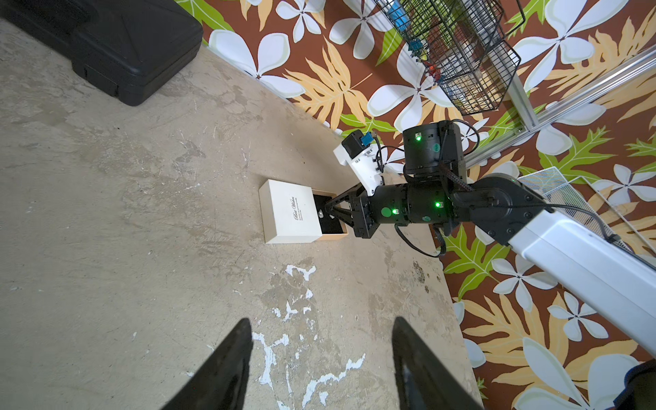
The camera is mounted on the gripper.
Projected onto the approach axis, the distance from the fingertips to the box at (x=290, y=218) comes to 25.5 cm.
In the pointing direction, the distance still to close between the jaws and the black case at (x=128, y=43) is 26.8 cm.
Aiming the tool tip at the black case at (x=128, y=43) without moving forward requires 24.0 cm to the left and 12.3 cm up.
With respect to the fingers, the box at (x=290, y=218) is located on the left.
